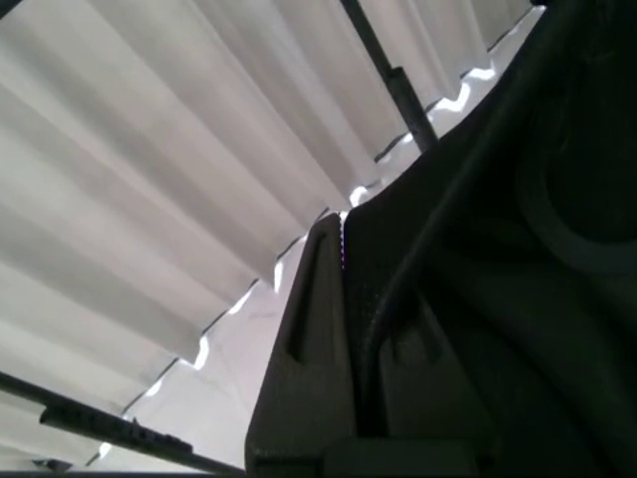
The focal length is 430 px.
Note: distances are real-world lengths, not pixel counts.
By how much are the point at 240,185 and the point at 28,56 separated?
0.660 metres

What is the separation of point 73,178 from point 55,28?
0.372 metres

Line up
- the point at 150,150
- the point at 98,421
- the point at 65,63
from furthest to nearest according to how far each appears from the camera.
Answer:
the point at 150,150 > the point at 65,63 > the point at 98,421

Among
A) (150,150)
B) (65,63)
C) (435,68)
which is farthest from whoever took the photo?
(435,68)

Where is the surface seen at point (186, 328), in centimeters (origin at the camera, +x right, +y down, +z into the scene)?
(-48.9, 33.1, 158.4)

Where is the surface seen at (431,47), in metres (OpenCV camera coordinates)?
(0.399, -0.678, 1.536)

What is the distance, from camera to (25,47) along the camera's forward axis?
0.973m

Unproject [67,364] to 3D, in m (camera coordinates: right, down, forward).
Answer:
(-0.817, 0.408, 1.374)

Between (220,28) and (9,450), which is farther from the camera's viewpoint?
(9,450)

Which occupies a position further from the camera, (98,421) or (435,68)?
(435,68)

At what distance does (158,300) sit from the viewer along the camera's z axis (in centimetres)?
147.7

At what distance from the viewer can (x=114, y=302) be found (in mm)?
1373

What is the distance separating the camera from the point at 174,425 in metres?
1.473

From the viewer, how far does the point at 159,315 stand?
149.9 cm

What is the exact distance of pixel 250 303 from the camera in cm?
163.3

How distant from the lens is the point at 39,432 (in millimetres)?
1397

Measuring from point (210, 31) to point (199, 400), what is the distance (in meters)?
1.175

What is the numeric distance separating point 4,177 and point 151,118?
0.396 m

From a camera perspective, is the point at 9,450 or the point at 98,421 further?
the point at 9,450

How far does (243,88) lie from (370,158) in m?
0.518

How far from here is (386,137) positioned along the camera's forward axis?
1.648m

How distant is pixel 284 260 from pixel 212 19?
0.854m

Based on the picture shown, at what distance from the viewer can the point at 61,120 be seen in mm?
1080
